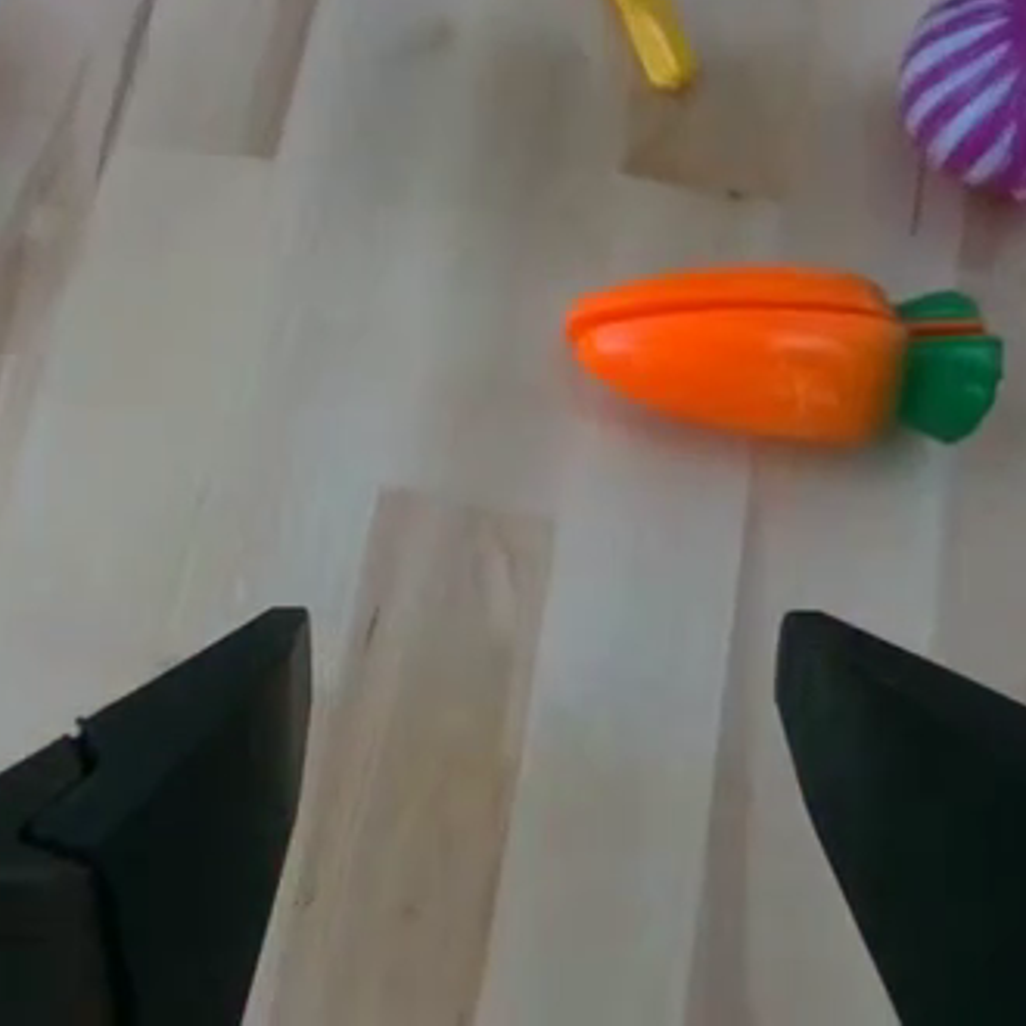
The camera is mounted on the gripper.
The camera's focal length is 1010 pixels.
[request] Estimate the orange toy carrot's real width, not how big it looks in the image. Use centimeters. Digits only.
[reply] 3.7
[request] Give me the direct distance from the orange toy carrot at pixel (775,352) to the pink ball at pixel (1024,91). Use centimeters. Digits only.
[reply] 8.7
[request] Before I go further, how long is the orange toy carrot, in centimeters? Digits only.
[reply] 9.2
